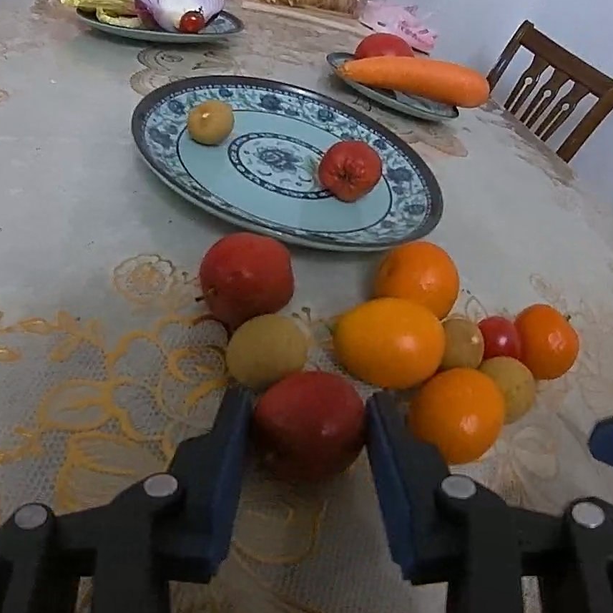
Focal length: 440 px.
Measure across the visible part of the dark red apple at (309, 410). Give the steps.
Actual span ≈ 3.0 cm
Edges: (309, 370), (309, 481)
Span in the image = 481 - 370 = 111 px
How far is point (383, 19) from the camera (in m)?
0.66
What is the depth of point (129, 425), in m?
0.12
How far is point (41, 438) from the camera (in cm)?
10.4
